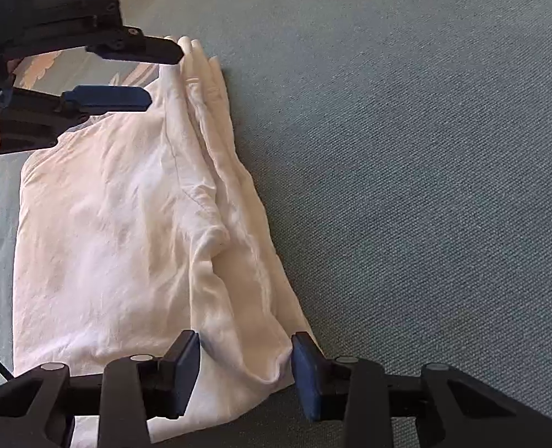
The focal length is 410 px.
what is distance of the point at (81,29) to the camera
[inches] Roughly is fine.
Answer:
7 in.
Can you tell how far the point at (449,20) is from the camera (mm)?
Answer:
Looks like 193 mm.
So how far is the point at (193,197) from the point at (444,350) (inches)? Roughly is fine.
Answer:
I'd say 5 in.
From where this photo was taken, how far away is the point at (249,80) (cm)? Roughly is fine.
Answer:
Maybe 26 cm.
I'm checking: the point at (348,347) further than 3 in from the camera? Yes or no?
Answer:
yes
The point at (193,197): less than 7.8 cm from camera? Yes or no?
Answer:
no
